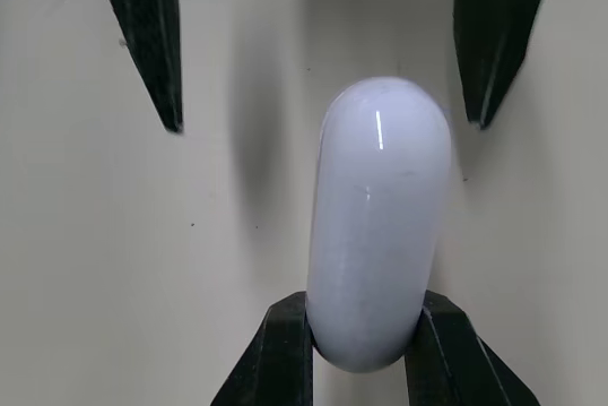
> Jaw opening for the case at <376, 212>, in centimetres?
2.1 centimetres wide.
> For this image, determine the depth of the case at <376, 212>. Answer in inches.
Close to 2.7 inches.
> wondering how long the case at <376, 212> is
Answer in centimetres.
I make the case at <376, 212> about 5.0 centimetres.
